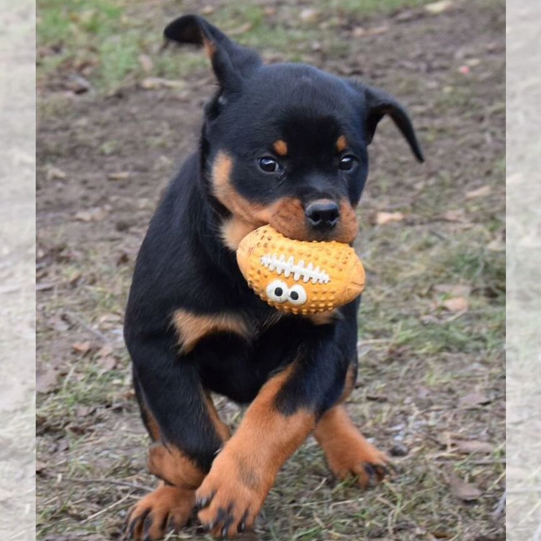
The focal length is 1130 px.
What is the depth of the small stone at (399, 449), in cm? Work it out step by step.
Endpoints: (389, 450), (408, 451)
Real size ≈ 6.4 cm
Size in the image = √((408 − 389)² + (451 − 450)²) = 19 px
Distance = focal length × real size / size in the image = 1130 × 6.4 / 19 = 380.6 cm
